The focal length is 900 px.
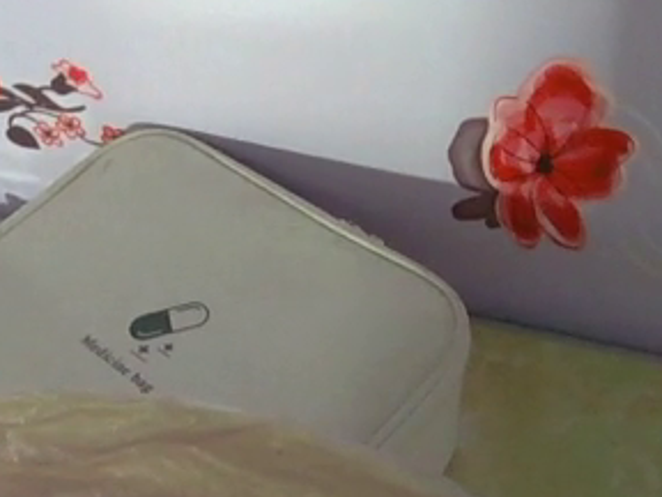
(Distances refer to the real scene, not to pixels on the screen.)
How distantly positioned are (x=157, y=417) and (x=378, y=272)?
0.932ft

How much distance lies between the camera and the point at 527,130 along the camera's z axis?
18.03 inches

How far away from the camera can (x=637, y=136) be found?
1.445 ft

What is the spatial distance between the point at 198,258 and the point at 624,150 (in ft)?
0.71

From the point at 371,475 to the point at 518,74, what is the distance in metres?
0.30

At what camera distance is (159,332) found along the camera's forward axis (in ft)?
1.43

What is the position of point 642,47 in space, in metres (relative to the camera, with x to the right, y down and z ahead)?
(0.134, -0.086, 0.408)

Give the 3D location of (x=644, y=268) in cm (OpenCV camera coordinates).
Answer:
(16.7, 1.1, 49.6)

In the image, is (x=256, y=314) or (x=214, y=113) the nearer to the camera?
(x=256, y=314)

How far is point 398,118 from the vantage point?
0.48m

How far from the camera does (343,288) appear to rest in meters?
0.45

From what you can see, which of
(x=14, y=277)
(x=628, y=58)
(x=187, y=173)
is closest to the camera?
(x=628, y=58)

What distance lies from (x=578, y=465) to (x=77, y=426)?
1.191 feet

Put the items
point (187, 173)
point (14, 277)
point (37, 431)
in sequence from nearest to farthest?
point (37, 431) < point (14, 277) < point (187, 173)

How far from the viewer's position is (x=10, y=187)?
0.62 m

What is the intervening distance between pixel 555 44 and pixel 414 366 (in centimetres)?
15.8

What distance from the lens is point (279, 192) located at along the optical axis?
1.617 ft

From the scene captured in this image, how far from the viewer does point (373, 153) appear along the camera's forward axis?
0.50m

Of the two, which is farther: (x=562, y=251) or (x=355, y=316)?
(x=562, y=251)

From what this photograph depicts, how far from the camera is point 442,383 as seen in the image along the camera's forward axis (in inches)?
16.06

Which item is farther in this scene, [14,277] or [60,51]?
[60,51]

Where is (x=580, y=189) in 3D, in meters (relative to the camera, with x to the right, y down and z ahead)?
(0.126, -0.029, 0.473)

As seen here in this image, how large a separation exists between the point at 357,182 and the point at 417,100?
0.235 ft
